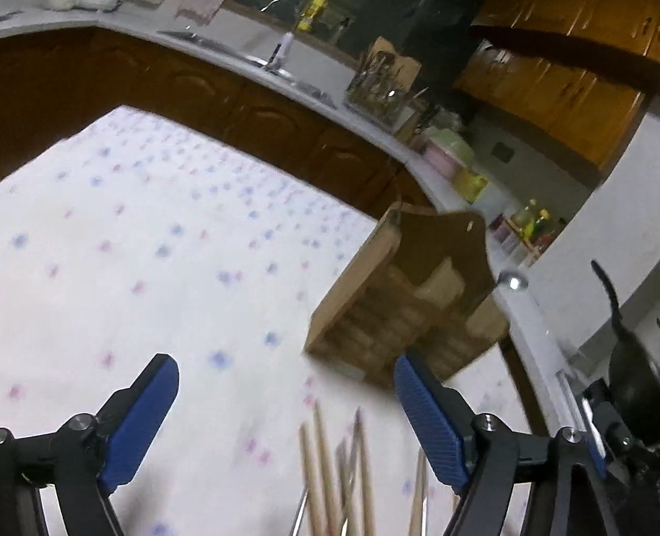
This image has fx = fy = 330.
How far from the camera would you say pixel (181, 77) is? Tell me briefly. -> The estimated depth of pixel (181, 77) from the camera is 94.0 centimeters.
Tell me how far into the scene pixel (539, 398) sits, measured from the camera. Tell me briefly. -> Relative to the camera, pixel (539, 398) sits at a depth of 45.8 centimeters.
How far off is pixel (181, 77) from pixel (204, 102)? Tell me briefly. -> The distance of pixel (204, 102) from pixel (181, 77) is about 13.3 centimeters.
